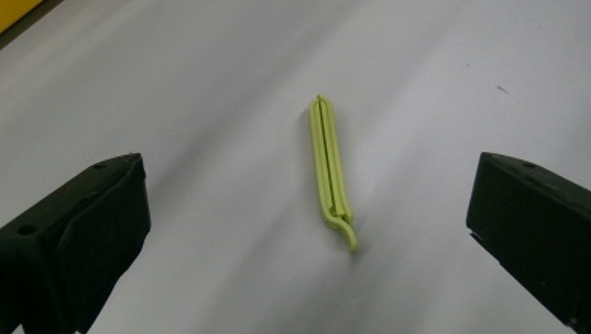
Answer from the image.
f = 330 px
Is it the point at (176,75) or the point at (427,325) that's closer to the camera?
(1) the point at (176,75)
(2) the point at (427,325)
Answer: 2
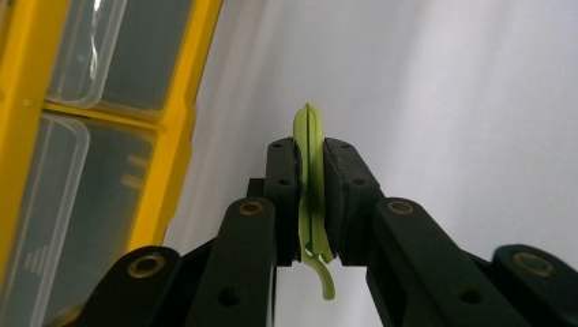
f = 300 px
Is it the point at (389,19) or the point at (18,308) that's closer to the camera?
(1) the point at (18,308)
(2) the point at (389,19)
Answer: 1
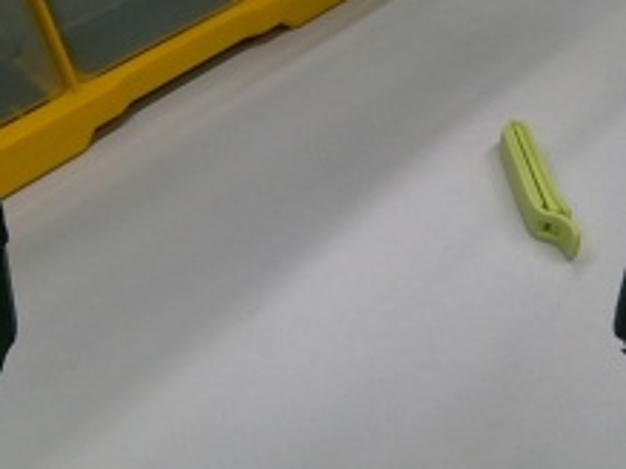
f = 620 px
Is it the point at (507,44) or the point at (50,275) that's closer to the camera?
(1) the point at (507,44)
(2) the point at (50,275)
Answer: 2
